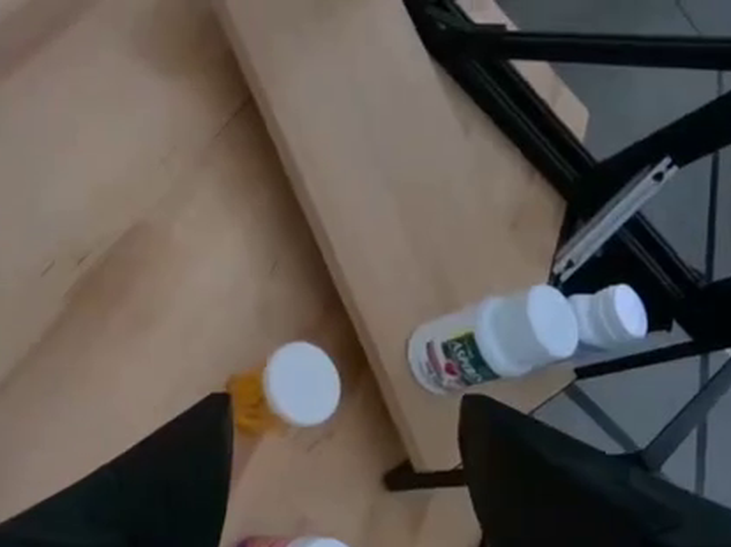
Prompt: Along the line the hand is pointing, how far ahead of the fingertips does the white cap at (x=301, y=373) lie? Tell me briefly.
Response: Looks like 18.3 centimetres.

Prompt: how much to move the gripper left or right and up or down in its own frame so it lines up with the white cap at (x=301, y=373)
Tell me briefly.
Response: It's 0.9 centimetres to the left and 7.5 centimetres down.

